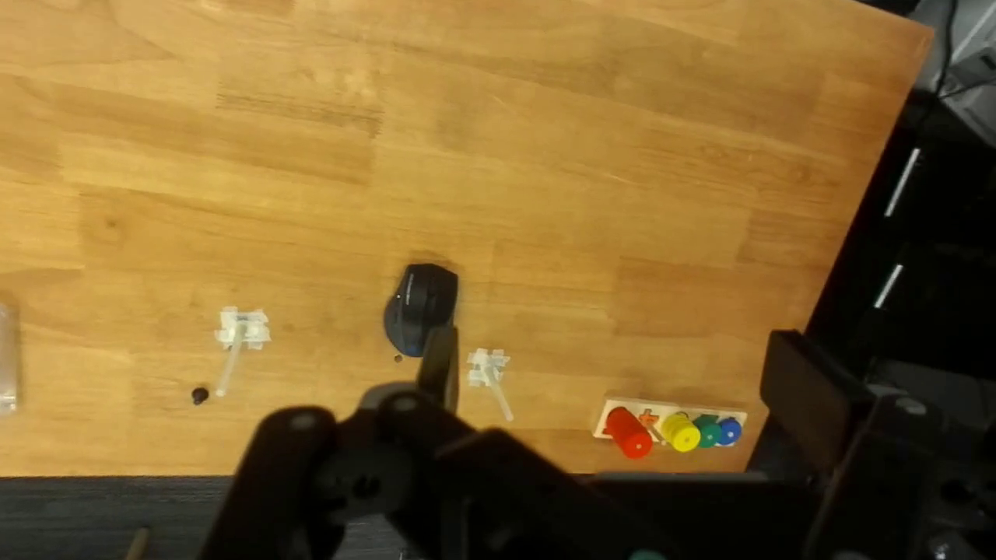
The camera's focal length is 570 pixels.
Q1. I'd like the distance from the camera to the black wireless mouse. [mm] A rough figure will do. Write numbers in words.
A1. five hundred sixty-four millimetres

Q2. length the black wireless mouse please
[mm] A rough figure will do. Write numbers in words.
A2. ninety-eight millimetres

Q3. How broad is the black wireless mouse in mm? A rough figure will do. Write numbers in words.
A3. sixty-three millimetres

